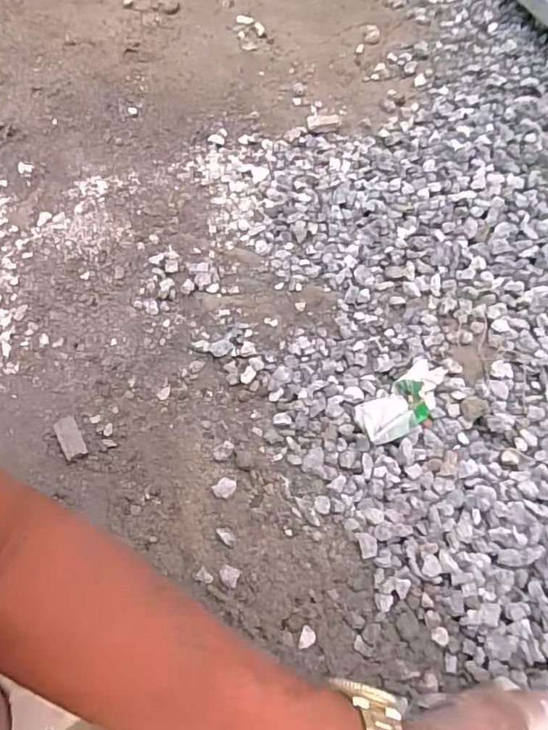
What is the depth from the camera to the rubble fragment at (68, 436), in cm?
68.7
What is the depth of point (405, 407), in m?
0.723
